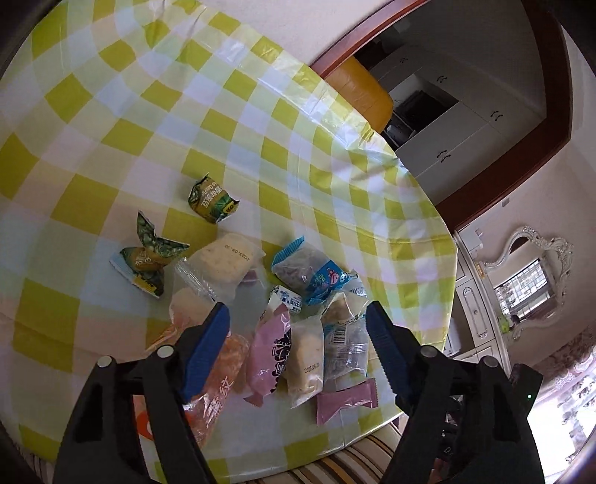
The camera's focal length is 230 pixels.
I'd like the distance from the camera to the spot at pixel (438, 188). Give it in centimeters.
174.0
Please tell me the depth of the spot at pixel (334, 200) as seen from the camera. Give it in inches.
17.9
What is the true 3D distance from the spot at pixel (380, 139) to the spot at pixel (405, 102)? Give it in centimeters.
299.8
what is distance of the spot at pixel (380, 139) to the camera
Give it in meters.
0.561
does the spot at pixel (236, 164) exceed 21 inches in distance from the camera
No
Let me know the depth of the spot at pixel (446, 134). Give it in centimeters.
173.9
